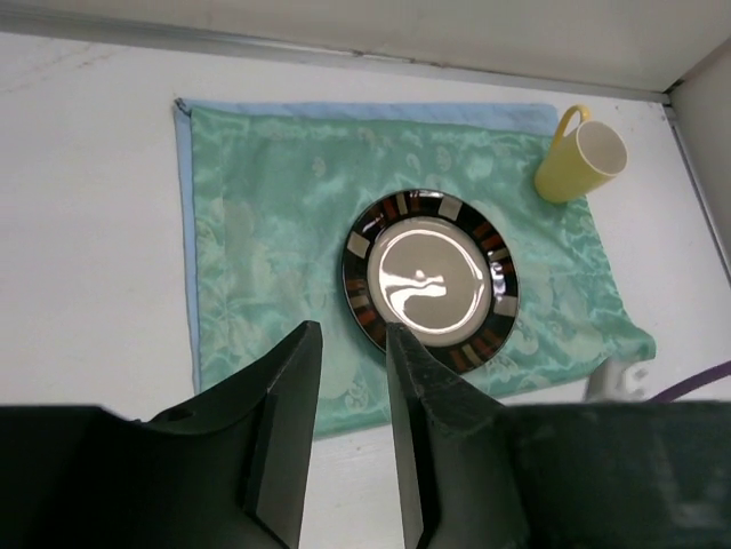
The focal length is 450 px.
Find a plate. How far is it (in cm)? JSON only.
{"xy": [427, 265], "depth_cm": 53.6}
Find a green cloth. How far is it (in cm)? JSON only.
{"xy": [282, 185], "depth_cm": 51.5}
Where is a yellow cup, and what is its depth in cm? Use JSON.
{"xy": [585, 159], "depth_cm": 53.8}
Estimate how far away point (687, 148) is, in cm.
78.7
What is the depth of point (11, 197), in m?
0.43
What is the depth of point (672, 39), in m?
0.70
